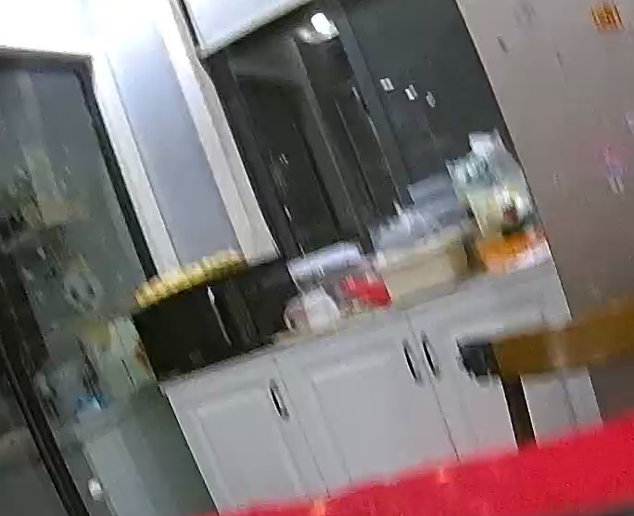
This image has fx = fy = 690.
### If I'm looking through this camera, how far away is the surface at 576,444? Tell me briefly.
About 0.58 m.

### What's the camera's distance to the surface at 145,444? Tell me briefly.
I'd say 2.35 m.

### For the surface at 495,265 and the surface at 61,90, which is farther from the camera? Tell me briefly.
The surface at 61,90 is further.

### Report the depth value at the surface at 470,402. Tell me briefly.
That's 1.88 m.

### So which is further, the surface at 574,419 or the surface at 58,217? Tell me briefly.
The surface at 58,217 lies farther out.

